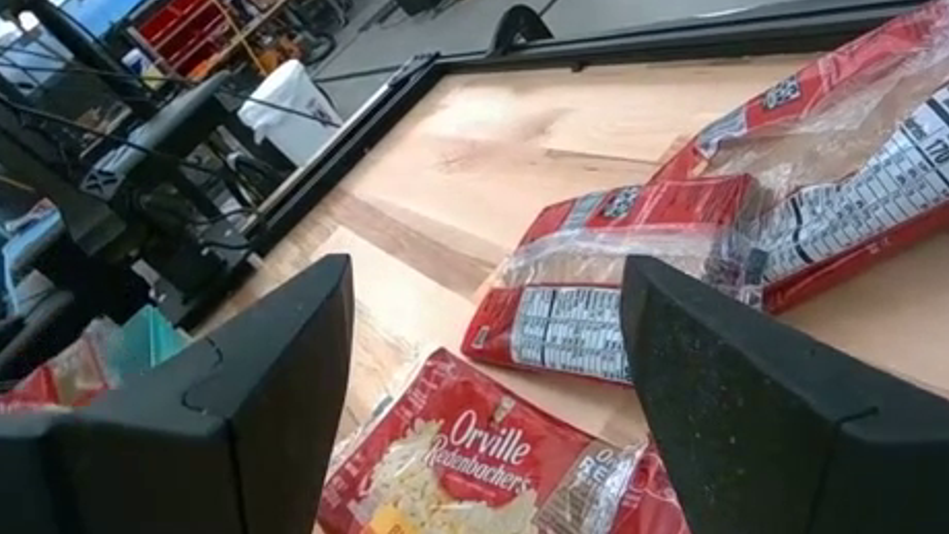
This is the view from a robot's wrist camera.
| hand-cam up/down offset from the gripper's centerline to the popcorn bag located at (919, 126) | 0.2in up |
| the popcorn bag located at (919, 126) horizontal side vs hand | right |
| end effector approach offset of the popcorn bag located at (919, 126) | 3.1in |
